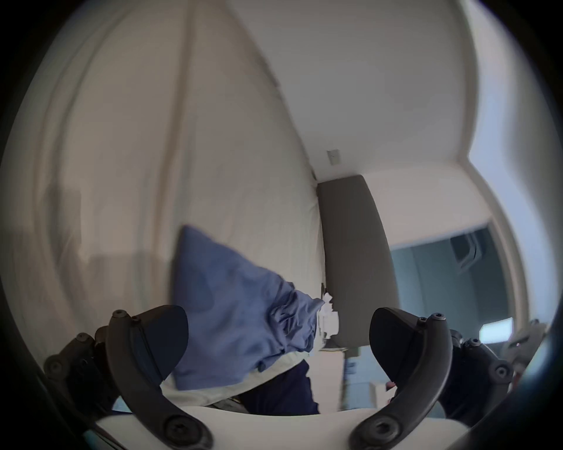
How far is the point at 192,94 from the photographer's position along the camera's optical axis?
175mm

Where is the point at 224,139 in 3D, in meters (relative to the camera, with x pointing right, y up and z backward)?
(-0.098, 0.150, -0.254)

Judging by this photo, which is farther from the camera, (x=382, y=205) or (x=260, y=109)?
(x=382, y=205)

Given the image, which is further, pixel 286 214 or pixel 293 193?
pixel 293 193

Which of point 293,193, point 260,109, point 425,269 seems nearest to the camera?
point 260,109

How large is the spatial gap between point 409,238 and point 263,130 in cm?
132.1

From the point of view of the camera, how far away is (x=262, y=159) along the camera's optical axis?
40.7cm

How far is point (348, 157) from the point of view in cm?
145.0

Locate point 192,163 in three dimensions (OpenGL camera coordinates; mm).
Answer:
(-115, 81, -186)

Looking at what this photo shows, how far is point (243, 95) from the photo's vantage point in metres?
0.350

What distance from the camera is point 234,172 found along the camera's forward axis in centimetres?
27.9

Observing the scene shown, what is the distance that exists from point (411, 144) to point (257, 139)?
65.73 inches

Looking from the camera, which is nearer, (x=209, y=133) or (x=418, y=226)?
(x=209, y=133)

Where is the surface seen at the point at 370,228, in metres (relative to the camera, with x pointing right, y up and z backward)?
(0.701, -0.017, -1.206)

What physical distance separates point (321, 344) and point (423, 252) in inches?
178.79

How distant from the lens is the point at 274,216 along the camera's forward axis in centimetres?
44.2

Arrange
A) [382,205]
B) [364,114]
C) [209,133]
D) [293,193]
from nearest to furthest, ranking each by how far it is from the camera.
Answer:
[209,133] → [293,193] → [364,114] → [382,205]

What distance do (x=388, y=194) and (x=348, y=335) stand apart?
4.171 ft

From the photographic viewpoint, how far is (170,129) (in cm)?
14.6

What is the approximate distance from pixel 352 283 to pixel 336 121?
49.94 inches

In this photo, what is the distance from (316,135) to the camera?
4.240 feet

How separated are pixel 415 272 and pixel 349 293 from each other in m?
3.897

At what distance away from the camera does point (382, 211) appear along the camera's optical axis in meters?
1.319
